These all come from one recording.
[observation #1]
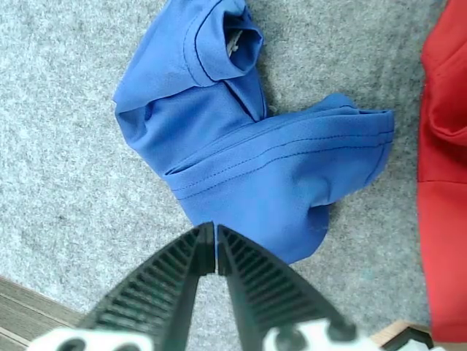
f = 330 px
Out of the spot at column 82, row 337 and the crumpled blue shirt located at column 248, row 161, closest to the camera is the spot at column 82, row 337.
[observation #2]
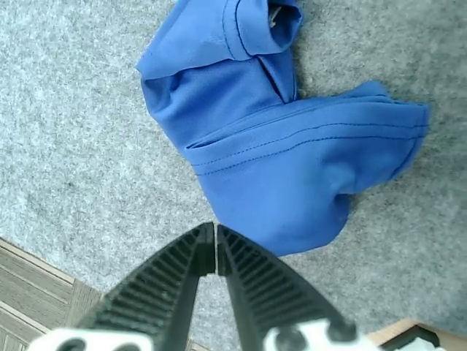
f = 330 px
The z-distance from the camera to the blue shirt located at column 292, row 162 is 180 millimetres.
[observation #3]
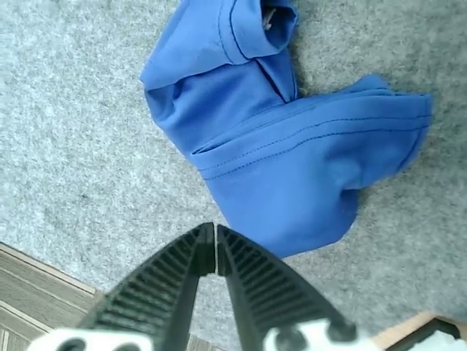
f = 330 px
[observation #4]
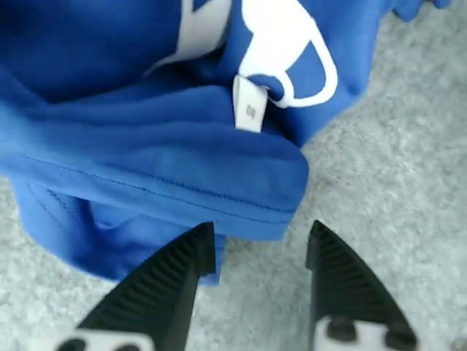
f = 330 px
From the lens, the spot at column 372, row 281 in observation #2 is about 220 millimetres away.
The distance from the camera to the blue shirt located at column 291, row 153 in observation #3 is 183 millimetres.
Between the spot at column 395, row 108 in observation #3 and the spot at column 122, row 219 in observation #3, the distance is 219 millimetres.
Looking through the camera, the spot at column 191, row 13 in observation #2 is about 187 millimetres away.
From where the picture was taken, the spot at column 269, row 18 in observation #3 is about 201 millimetres away.
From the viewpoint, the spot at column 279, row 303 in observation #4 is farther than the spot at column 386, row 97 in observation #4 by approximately 25 millimetres.
